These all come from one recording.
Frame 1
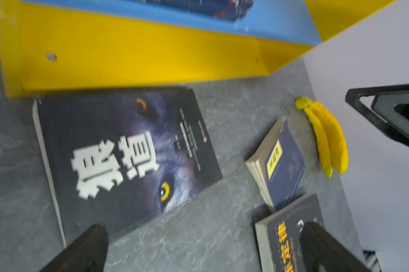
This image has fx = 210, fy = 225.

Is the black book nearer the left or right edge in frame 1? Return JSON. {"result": "left"}
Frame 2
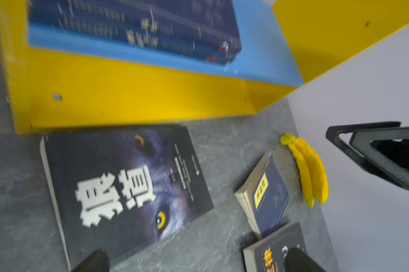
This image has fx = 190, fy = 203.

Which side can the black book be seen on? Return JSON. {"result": "left"}
